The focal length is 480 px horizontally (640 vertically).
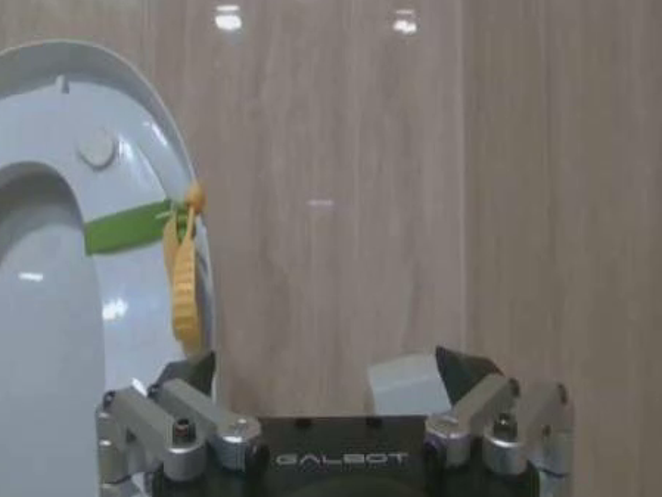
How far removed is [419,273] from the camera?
0.635 metres

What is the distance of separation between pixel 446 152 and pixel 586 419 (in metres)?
0.340

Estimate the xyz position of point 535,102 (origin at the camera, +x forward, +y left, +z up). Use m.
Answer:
(0.452, -0.193, 0.104)

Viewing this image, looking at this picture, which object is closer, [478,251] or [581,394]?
[581,394]

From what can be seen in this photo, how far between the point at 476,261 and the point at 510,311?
0.107 m

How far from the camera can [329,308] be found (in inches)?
25.10

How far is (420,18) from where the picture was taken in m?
0.664

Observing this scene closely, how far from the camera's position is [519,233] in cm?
49.5

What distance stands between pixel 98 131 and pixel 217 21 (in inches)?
12.49

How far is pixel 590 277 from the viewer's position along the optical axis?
364mm

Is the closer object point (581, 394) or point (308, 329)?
point (581, 394)

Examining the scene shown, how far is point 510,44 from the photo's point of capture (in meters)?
0.510

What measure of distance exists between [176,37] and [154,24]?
3.6 cm

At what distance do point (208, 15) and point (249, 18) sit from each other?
0.060 meters

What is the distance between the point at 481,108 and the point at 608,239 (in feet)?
0.963

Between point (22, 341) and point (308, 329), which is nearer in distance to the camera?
point (22, 341)

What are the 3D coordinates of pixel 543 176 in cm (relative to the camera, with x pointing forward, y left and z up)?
(44.1, -19.4, 5.0)

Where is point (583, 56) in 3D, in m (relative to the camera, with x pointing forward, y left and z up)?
(0.370, -0.195, 0.111)

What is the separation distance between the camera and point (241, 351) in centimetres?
64.1

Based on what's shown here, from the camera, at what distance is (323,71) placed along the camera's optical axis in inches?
26.20

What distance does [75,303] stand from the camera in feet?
1.366
